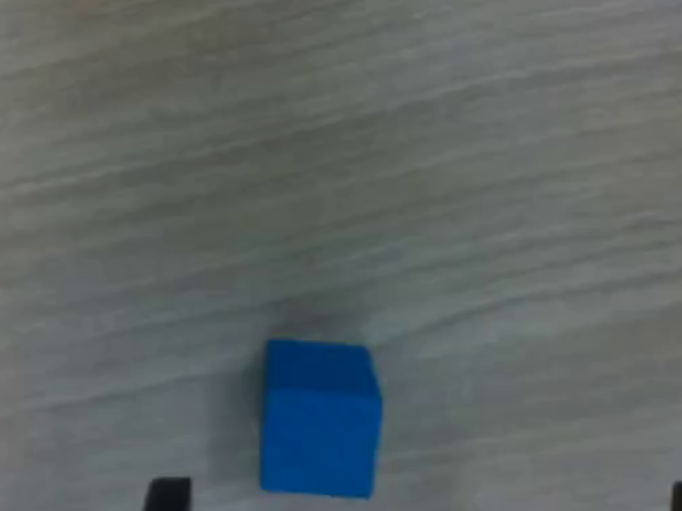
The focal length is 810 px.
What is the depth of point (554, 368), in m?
0.20
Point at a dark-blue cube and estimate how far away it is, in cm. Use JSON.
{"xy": [322, 391], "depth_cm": 17.5}
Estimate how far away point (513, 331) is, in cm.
20.0
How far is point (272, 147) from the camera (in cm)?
18.8
